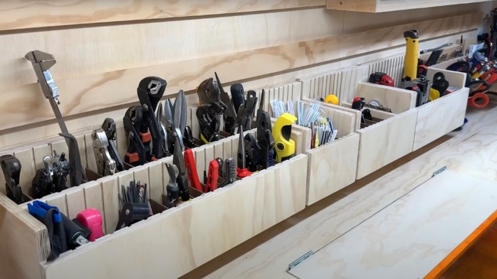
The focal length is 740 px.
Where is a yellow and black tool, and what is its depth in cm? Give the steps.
Position in the image: (284, 137)
Opposite edges: (282, 161), (285, 113)
Apparent size = √((285 - 282)² + (161 - 113)²) = 48 px
Real size ≈ 9.0 cm
Depth = focal length × real size / apparent size = 740 × 9.0 / 48 = 138.8 cm
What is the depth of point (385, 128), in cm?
158.3
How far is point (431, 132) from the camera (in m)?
1.769
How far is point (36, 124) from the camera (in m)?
1.249
